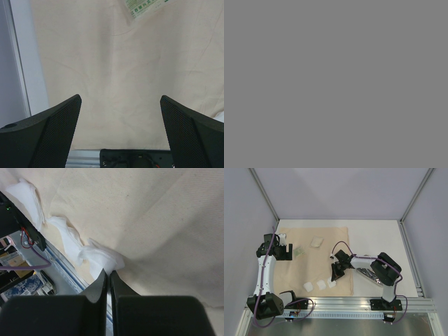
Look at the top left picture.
1. How far forward, along the gripper's axis, is the printed packet seen at 147,1 from the tips of the jaws, in centimeters?
I'd say 16.2 centimetres.
2. I'm aiming for the printed packet seen at 147,1: left or right from here?
Right, that's it.
